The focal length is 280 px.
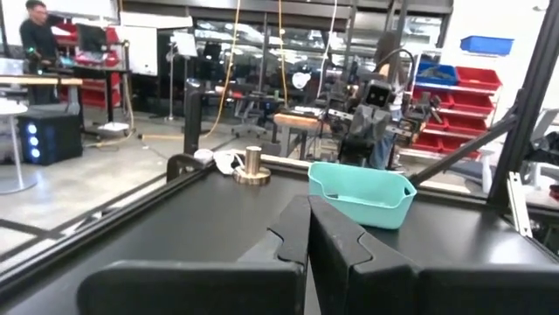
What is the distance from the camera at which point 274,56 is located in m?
4.51

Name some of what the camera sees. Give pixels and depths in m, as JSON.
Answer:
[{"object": "teal bin", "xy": [362, 194], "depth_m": 0.735}]

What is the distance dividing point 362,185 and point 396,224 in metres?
0.15

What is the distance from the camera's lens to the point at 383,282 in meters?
0.05

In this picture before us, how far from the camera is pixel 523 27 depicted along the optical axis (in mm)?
4231

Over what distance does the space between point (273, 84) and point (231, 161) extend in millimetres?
3888

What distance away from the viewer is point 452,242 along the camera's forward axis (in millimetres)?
585

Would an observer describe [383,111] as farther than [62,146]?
No

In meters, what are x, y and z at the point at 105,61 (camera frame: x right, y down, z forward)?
(-2.779, -1.561, 4.391)

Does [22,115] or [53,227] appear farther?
[22,115]

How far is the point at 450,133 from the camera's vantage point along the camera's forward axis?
15.403 ft

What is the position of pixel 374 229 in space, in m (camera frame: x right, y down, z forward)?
(0.195, 0.145, 0.599)

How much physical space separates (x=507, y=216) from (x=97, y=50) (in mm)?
5279

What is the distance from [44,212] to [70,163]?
4.369 ft

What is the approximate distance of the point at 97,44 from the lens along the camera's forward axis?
4272 millimetres

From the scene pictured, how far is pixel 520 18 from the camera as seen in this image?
4.23 meters

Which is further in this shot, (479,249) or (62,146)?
(62,146)

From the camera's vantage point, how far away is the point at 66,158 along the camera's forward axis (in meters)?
3.34
